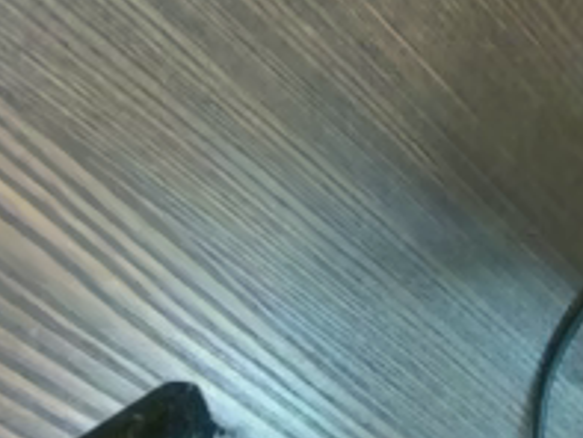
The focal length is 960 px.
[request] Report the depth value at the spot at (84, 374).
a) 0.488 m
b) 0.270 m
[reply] b) 0.270 m
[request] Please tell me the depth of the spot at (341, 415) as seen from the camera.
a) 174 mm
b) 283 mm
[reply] b) 283 mm
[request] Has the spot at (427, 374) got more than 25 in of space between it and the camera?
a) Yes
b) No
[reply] b) No
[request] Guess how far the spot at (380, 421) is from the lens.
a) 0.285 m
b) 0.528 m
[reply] a) 0.285 m
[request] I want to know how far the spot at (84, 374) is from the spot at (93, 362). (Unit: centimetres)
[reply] 0.4 cm.
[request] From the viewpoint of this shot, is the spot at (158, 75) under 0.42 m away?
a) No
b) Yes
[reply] b) Yes
